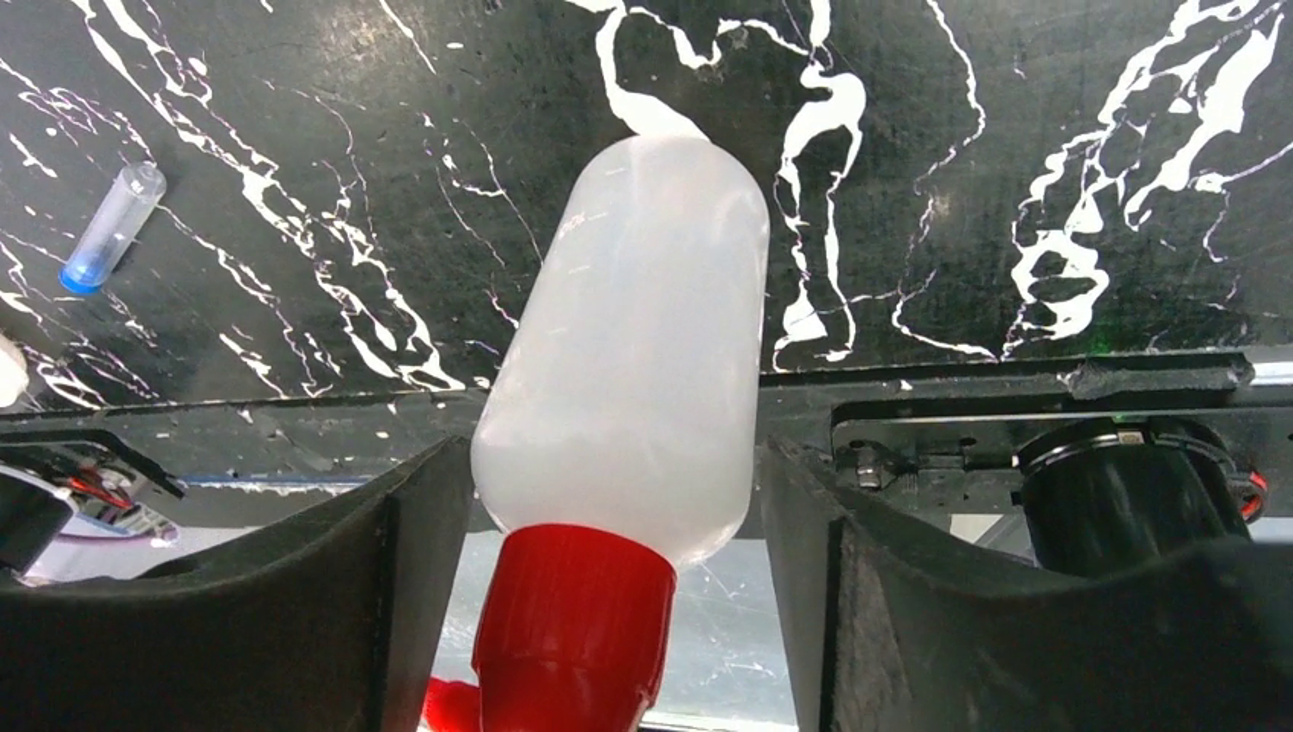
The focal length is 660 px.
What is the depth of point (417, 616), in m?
0.110
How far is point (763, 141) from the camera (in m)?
0.176
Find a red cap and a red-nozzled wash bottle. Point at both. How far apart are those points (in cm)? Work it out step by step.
Red cap: pixel (572, 636), depth ≈ 9.9 cm
Red-nozzled wash bottle: pixel (612, 446), depth ≈ 11.2 cm
Gap across the image ≈ 2.8 cm
Depth gap = 11.2 - 9.9 = 1.3 cm
Distance = √(gap across the image² + depth gap²) = √(2.8² + 1.3²) = 3.1 cm
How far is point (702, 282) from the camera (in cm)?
13.9
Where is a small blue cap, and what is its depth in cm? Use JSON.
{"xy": [73, 285], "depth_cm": 25.3}
